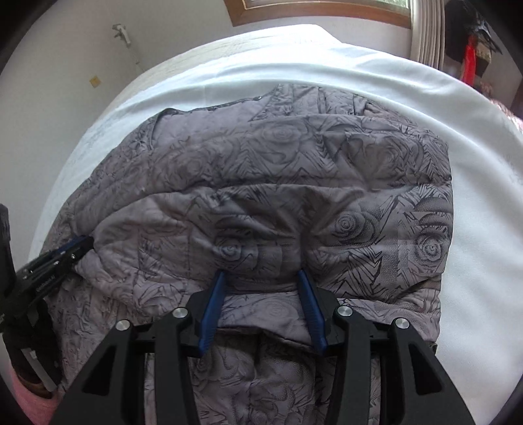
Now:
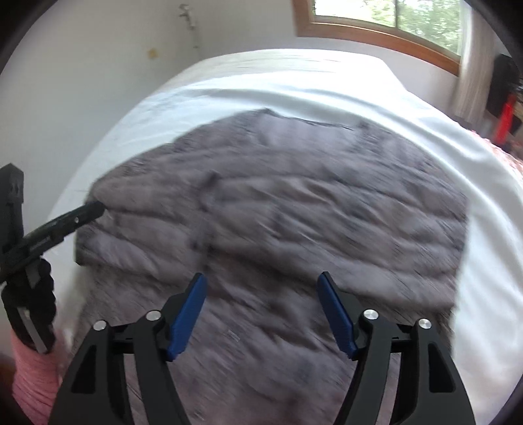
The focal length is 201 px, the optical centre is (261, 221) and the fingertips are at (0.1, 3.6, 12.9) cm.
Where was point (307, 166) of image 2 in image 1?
[162, 175]
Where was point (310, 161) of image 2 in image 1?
[167, 164]
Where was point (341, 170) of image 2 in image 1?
[202, 165]
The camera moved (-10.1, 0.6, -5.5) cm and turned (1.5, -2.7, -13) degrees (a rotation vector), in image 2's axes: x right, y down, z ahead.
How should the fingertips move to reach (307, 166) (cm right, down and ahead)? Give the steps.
In image 1: (162, 175)
Lens distortion: noticeable, but triangulation still works here
Without the rotation = (162, 175) rotated by (-1.5, 2.7, 13) degrees = (186, 162)
Disparity in x = 186 - 307 = -121 px
Pixels from centre = 186 - 261 = -75 px
Depth = (focal length * move right - pixels from centre * move ahead) / disparity = (201 * (-10.1) - (-75) * (-5.5)) / (-121) = (-2030.1 - 412.5) / (-121) = -2442.6 / (-121) = 20.2 cm
Right of the camera: about 4.8 cm
Down from the camera: about -5.8 cm
From the fingertips = (right, down, depth) - fingertips = (4.8, -5.8, 20.2) - (0.1, 3.6, 12.9) = (4.7, -9.4, 7.3) cm
Between the fingers? no
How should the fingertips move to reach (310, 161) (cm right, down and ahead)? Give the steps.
In image 1: (167, 164)
Lens distortion: noticeable, but triangulation still works here
Without the rotation = (167, 164) rotated by (-1.5, 2.7, 13) degrees = (193, 153)
Disparity in x = 193 - 310 = -117 px
Pixels from centre = 193 - 261 = -68 px
Depth = (focal length * move right - pixels from centre * move ahead) / disparity = (201 * (-10.1) - (-68) * (-5.5)) / (-117) = (-2030.1 - 374) / (-117) = -2404.1 / (-117) = 20.5 cm
Right of the camera: about 5.2 cm
Down from the camera: about -6.5 cm
From the fingertips = (right, down, depth) - fingertips = (5.2, -6.5, 20.5) - (0.1, 3.6, 12.9) = (5.1, -10.1, 7.6) cm
Between the fingers? no
